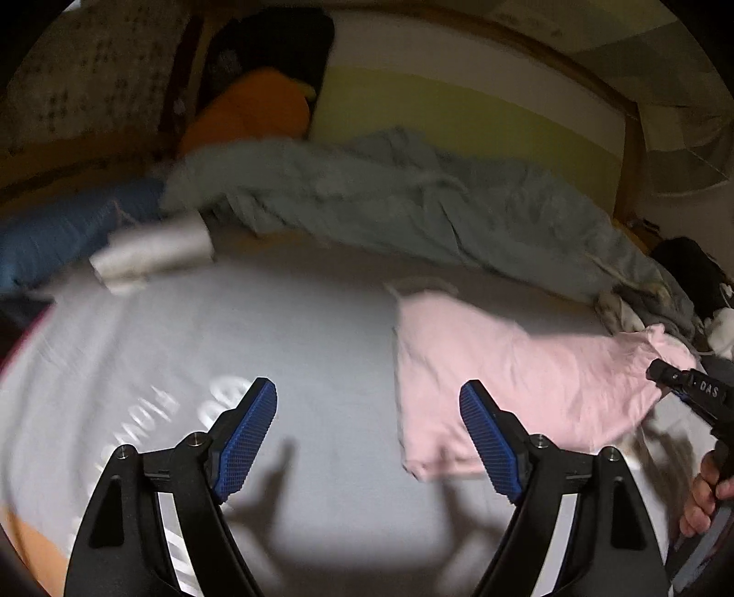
Looking at this photo, is the point at (169, 170) or the point at (375, 175) farther from where the picture was taken?
Answer:
The point at (169, 170).
Which sits in front relative to the camera, the point at (376, 509) or the point at (546, 166)?
Answer:
The point at (376, 509).
What's the range from the camera to the point at (470, 161)? [cm]
Answer:
About 83.3cm.
What's the distance from my viewpoint to the point at (454, 185)? [cm]
Answer:
About 59.1cm.
